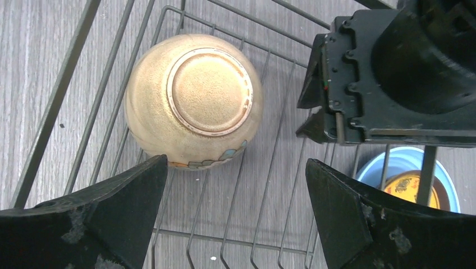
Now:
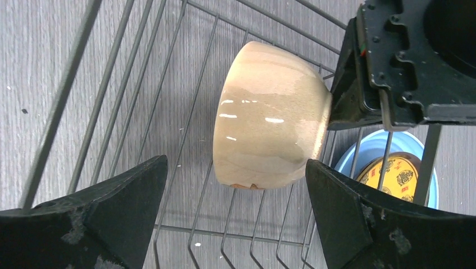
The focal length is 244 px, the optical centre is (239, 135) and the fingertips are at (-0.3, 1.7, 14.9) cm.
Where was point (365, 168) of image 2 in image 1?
[380, 186]
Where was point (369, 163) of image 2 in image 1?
[384, 182]
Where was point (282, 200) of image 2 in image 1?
[283, 208]
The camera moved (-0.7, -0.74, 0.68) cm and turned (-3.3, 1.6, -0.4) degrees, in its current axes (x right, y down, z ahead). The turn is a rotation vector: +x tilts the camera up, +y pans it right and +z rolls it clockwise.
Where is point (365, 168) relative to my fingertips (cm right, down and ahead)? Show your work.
In image 1: (380, 186)
Lens distortion: too large to triangulate
Estimated depth ≈ 27.7 cm
Right of the camera = (x − centre x) × depth / focal length = (365 − 239) × 27.7 / 244 = 14.3 cm
Down from the camera = (y − centre y) × depth / focal length = (168 − 135) × 27.7 / 244 = 3.7 cm
Offset = (right, down, depth) − fingertips = (14.3, 3.7, 27.7) − (-0.3, 1.7, 14.9) = (14.6, 2.0, 12.8) cm
If I closed now, would that point be between the fingertips? no
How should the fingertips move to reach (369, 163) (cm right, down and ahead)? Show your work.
In image 1: (384, 182)
Lens distortion: too large to triangulate
Estimated depth ≈ 27.8 cm
Right of the camera = (x − centre x) × depth / focal length = (369 − 239) × 27.8 / 244 = 14.8 cm
Down from the camera = (y − centre y) × depth / focal length = (163 − 135) × 27.8 / 244 = 3.2 cm
Offset = (right, down, depth) − fingertips = (14.8, 3.2, 27.8) − (-0.3, 1.7, 14.9) = (15.1, 1.5, 12.9) cm
If I closed now, would that point be between the fingertips? no
